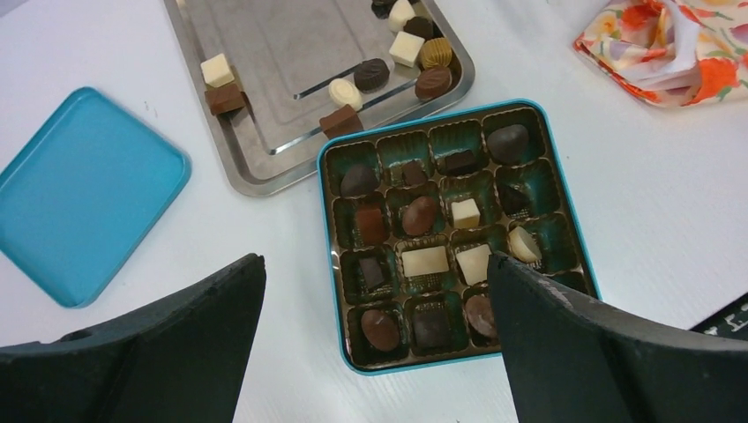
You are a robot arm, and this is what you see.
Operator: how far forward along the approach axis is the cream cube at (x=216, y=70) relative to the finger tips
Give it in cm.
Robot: 28.3 centimeters from the fingertips.
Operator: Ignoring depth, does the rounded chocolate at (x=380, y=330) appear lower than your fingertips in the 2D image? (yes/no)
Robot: Yes.
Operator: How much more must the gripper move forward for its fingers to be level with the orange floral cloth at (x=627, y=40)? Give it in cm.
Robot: The orange floral cloth at (x=627, y=40): 25.2 centimeters.
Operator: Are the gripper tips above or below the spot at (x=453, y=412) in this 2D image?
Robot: The gripper tips appear above the spot at (x=453, y=412) in the 2D image.
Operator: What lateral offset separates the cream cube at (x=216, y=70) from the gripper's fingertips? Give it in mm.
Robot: 165 millimeters to the left or so.
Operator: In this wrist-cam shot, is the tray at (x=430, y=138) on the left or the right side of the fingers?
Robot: Right for the tray at (x=430, y=138).
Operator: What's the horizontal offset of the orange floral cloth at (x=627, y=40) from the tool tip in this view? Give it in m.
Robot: 0.225 meters to the right, approximately.
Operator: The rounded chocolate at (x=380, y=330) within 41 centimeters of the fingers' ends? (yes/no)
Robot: Yes
